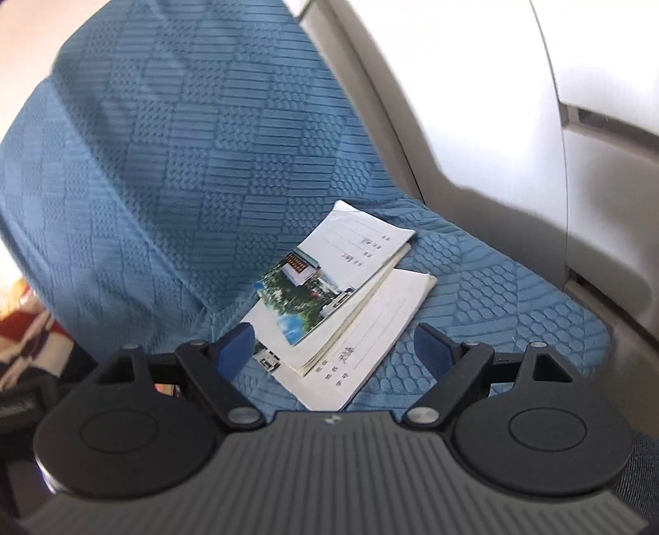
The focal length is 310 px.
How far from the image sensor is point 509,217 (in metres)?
0.394

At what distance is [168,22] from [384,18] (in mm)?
293

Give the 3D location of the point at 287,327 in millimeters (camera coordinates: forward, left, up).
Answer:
(343, 56, -77)

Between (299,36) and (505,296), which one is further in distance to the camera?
(299,36)

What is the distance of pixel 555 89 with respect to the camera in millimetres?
193

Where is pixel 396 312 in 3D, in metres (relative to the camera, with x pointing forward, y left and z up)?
(0.300, -0.060, -0.052)

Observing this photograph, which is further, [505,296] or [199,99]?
[199,99]

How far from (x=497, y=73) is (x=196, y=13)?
383 millimetres

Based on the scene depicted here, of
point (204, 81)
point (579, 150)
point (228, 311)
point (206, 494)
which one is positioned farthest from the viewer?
point (228, 311)

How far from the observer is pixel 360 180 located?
0.427 meters

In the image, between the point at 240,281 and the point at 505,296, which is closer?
the point at 505,296

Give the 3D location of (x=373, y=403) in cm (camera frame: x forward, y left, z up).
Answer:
(23.7, -3.1, -12.0)

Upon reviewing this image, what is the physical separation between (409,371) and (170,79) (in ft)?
1.441

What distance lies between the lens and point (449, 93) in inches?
13.13

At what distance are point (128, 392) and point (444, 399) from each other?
0.075 meters

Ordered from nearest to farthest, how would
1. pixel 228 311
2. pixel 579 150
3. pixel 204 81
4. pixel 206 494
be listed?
pixel 206 494, pixel 579 150, pixel 204 81, pixel 228 311

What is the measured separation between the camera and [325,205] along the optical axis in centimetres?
43.5

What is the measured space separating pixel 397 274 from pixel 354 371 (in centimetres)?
12.1

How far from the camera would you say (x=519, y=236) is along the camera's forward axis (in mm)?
396

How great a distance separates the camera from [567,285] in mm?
327

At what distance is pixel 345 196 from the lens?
1.426 ft

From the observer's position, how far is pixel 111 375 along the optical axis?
0.216 feet

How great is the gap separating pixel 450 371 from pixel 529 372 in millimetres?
23
